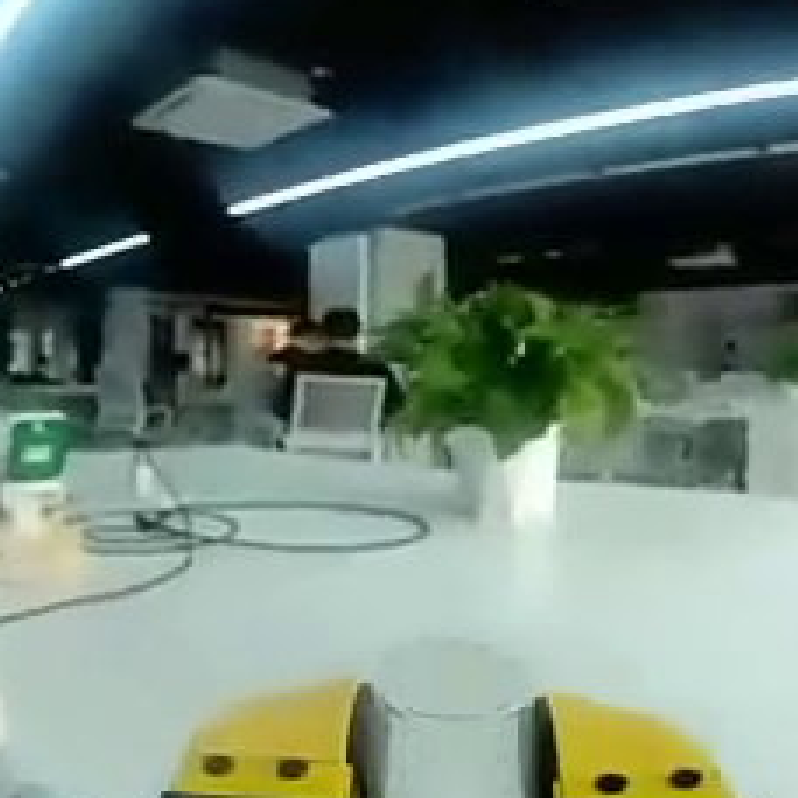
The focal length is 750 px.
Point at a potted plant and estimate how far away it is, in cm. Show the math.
Position in the image: (502, 397)
Edge pixels: (444, 440), (599, 309)
Apparent size = √((599 - 444)² + (440 - 309)²) = 203 px
Real size ≈ 26.2 cm
Depth = focal length · real size / apparent size = 750 · 26.2 / 203 = 96.8 cm
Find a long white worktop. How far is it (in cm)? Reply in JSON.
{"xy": [722, 596], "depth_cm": 59.7}
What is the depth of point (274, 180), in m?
4.717
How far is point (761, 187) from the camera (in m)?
4.597
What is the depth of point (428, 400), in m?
0.909
